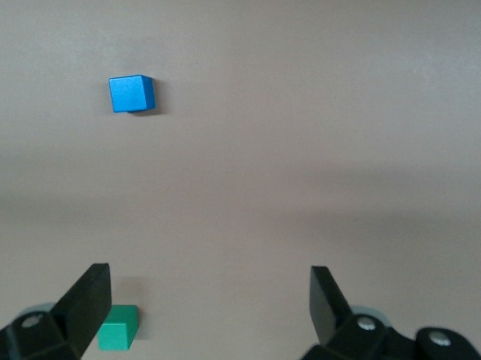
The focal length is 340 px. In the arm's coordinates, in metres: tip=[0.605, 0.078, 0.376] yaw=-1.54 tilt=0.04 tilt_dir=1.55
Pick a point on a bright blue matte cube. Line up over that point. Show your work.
Bright blue matte cube: at (131, 91)
Going straight down, the gripper lands at: (235, 160)
Error right in the picture ~ -0.145 m
Error up in the picture ~ 0.109 m
Picture right, in the arm's axes = (cos(yaw), sin(yaw)) = (cos(-1.54), sin(-1.54)) = (0.031, -1.000)
Picture up, in the arm's axes = (-sin(yaw), cos(yaw)) = (1.000, 0.031)
Move = error right * picture right + error up * picture up = -0.145 * (0.031, -1.000) + 0.109 * (1.000, 0.031) = (0.105, 0.148) m
New position = tip + move = (0.605, 0.078) + (0.105, 0.148) = (0.710, 0.226) m
Distance to move = sqrt(0.105**2 + 0.148**2) = 0.181 m
Lined up already (within 0.02 m)? 0.181 >= 0.02, so no
